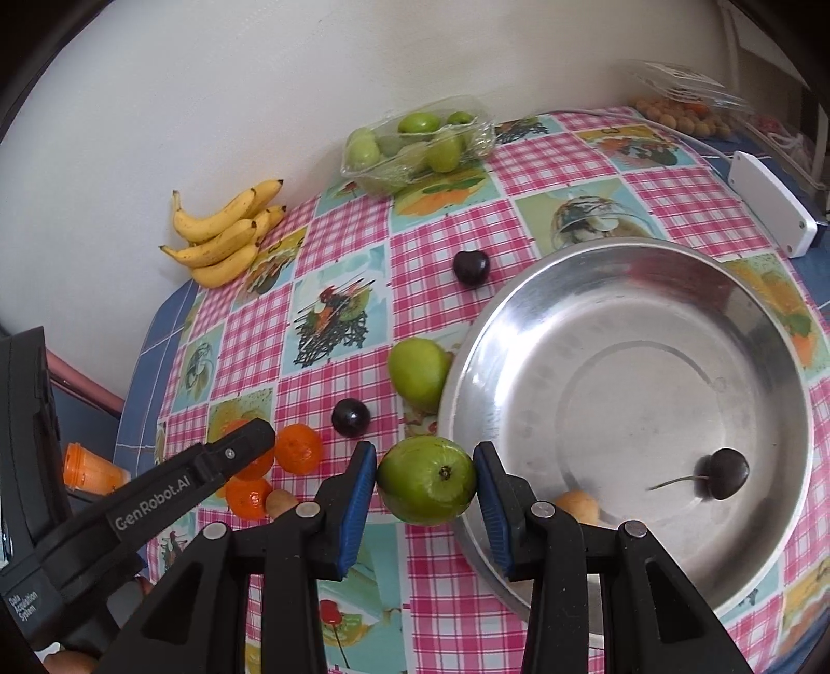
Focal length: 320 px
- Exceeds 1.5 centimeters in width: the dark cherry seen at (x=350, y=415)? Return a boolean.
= true
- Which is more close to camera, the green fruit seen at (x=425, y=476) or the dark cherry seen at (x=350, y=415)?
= green fruit
